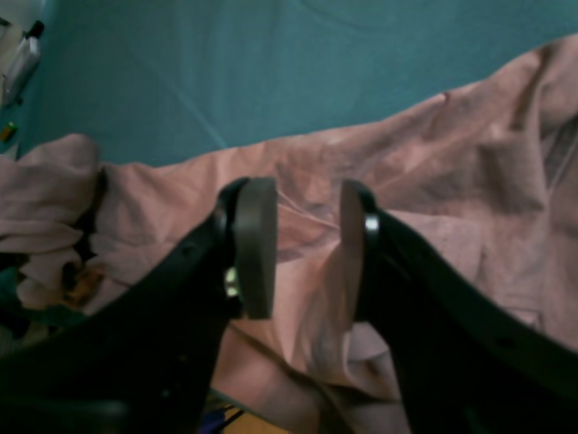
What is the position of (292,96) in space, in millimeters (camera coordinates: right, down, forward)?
(3, -86, 236)

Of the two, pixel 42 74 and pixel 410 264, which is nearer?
pixel 410 264

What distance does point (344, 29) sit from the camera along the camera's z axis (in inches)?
8.65

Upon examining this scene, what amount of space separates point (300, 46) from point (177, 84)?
0.455ft

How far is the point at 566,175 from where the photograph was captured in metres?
0.139

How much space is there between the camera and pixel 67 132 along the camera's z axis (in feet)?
1.462

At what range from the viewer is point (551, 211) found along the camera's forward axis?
5.55 inches

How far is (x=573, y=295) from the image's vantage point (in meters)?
0.133

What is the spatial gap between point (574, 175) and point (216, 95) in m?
0.251

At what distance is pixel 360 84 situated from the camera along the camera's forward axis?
207mm

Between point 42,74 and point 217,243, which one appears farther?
point 42,74

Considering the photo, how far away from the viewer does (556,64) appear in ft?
0.420

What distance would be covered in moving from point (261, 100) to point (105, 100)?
0.812 feet

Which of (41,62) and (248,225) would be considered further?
(41,62)

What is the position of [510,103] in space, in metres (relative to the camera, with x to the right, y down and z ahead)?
(0.096, -0.049, 0.137)

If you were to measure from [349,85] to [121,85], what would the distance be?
291mm

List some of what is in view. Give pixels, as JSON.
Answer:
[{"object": "spread pink cloth", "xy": [461, 181]}]

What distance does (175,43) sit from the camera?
0.332 m
